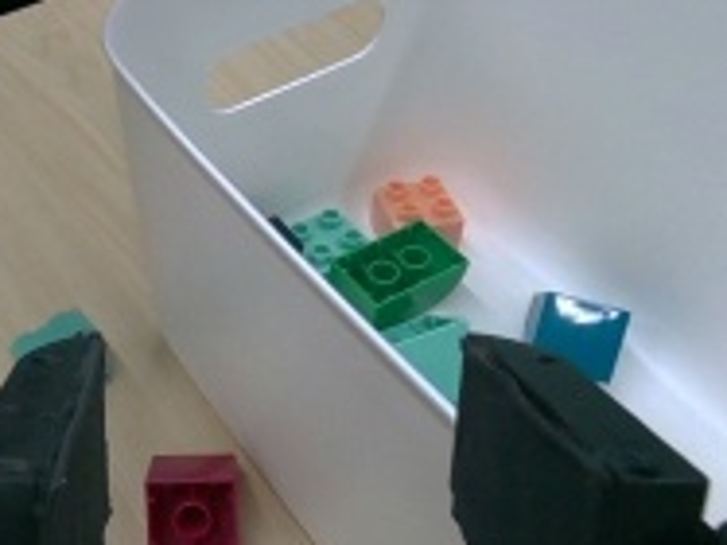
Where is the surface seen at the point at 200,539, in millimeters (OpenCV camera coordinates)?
(-57, 94, 287)

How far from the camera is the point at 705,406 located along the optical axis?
0.351m

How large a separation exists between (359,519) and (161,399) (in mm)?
126

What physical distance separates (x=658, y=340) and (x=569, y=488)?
0.303m

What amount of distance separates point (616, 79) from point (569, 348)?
0.330 feet

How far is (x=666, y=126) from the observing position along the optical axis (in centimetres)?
32.9

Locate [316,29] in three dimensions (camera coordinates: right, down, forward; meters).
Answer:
(-0.030, -0.146, 0.526)

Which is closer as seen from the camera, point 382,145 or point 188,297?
point 188,297

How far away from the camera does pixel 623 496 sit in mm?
72

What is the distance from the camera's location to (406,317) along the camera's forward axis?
35.8 centimetres

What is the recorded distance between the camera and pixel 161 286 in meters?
0.306

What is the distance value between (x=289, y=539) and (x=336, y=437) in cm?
9.5

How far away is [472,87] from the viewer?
37.8cm

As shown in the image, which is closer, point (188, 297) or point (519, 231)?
point (188, 297)

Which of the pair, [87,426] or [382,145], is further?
[382,145]

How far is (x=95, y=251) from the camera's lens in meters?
0.387

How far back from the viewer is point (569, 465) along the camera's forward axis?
3.03 inches
